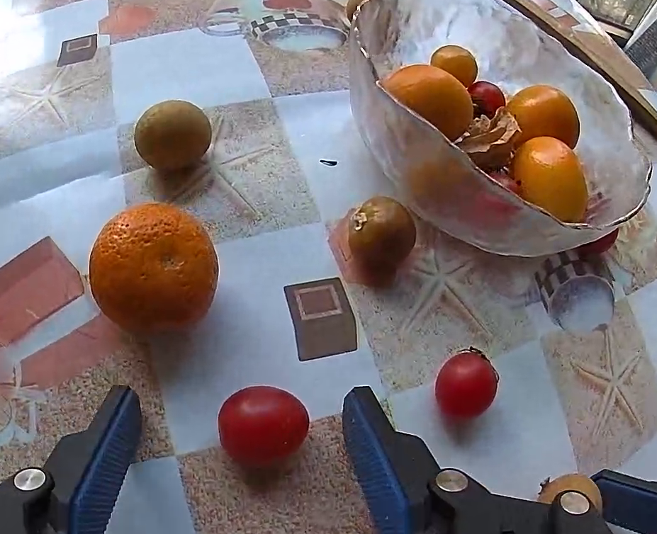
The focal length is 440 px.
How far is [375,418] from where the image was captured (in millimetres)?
103

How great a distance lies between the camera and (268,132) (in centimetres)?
16.6

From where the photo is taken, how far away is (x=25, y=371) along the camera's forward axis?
0.11 metres

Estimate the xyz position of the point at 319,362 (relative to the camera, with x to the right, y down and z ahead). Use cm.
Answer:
(-0.2, 2.9, 13.1)

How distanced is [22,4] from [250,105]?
7.13 inches

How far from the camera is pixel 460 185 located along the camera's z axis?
0.12m

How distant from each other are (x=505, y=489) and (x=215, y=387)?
10.2 cm

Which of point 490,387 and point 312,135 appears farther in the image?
point 312,135

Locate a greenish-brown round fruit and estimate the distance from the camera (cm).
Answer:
(173, 134), 13.5 cm

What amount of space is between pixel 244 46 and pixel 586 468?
0.763 ft

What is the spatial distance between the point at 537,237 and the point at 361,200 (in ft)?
0.21

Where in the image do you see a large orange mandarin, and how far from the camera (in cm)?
(154, 267), 10.3 cm

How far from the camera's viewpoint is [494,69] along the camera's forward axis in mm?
185

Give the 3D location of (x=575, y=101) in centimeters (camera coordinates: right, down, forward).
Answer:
(11.9, -7.6, 17.0)

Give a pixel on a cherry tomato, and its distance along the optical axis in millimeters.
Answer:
(466,384), 121 millimeters

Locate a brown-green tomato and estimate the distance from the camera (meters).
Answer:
(382, 234), 0.136 meters

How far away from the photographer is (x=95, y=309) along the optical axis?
0.405 ft

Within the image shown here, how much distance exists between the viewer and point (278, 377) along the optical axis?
12.7 cm

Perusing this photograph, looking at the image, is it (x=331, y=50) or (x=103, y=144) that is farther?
(x=331, y=50)

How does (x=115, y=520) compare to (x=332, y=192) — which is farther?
(x=332, y=192)

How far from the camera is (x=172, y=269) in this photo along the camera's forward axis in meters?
0.10

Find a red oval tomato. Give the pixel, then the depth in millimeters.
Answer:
(263,425), 103 millimeters
